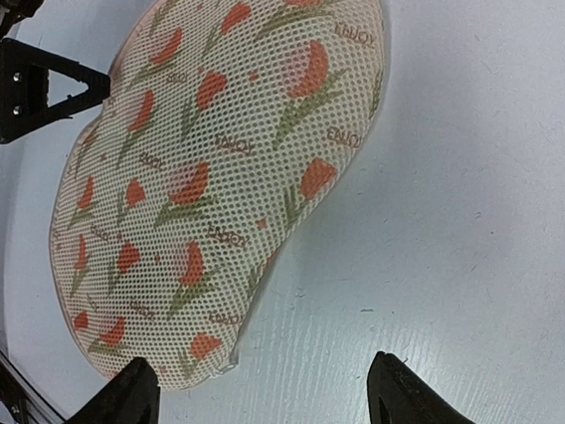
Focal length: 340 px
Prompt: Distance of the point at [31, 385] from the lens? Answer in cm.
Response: Around 35.6 cm.

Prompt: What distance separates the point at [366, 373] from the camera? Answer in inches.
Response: The point at [366, 373] sits about 7.4 in away.

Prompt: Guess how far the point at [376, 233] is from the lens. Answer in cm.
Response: 19.1 cm from the camera.

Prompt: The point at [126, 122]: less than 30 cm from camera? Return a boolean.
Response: True

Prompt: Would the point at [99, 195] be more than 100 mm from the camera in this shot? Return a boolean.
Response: True

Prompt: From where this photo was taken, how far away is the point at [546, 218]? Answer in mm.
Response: Its depth is about 152 mm.

